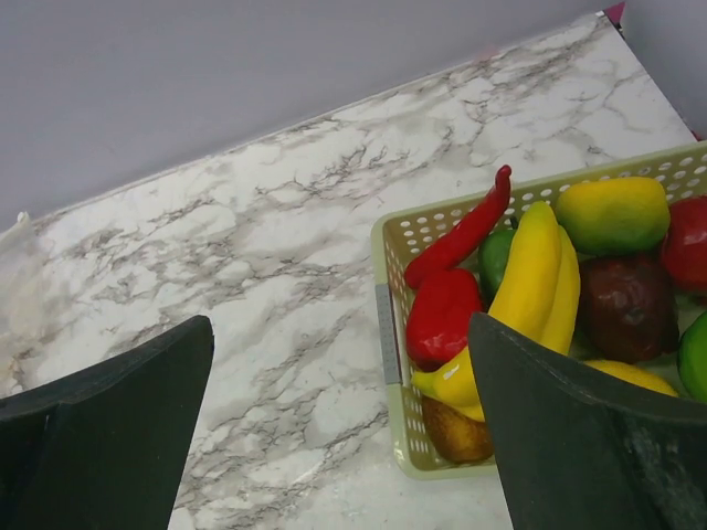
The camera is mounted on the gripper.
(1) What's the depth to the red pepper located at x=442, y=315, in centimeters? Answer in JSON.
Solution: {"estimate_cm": 34.2}
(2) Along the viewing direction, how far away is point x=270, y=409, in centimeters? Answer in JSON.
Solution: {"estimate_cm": 42.2}
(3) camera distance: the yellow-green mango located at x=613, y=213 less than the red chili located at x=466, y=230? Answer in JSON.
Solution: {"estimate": true}
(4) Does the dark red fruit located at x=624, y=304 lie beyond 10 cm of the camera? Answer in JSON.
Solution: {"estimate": true}
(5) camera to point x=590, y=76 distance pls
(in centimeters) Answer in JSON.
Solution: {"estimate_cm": 47.5}
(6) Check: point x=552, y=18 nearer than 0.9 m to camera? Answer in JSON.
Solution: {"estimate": true}
